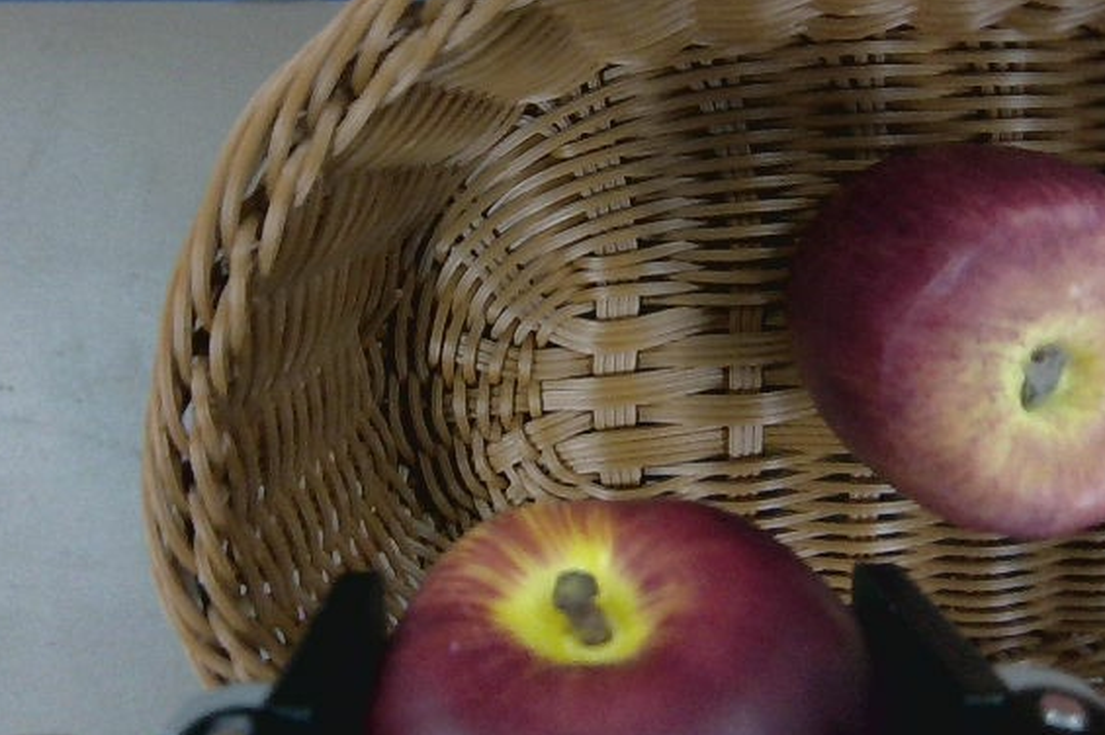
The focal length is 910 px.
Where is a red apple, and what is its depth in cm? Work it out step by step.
Position in the image: (609, 620)
Endpoints: (403, 618), (853, 618)
Size in pixels = 853 - 403 = 450 px
Physical size ~ 6.7 cm
Distance from the camera = focal length * physical size / size in pixels = 910 * 6.7 / 450 = 13.5 cm
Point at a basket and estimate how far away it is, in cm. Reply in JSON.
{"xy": [478, 278], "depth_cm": 22.3}
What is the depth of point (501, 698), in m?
0.123
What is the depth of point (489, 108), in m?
0.196
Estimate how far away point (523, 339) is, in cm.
22.6
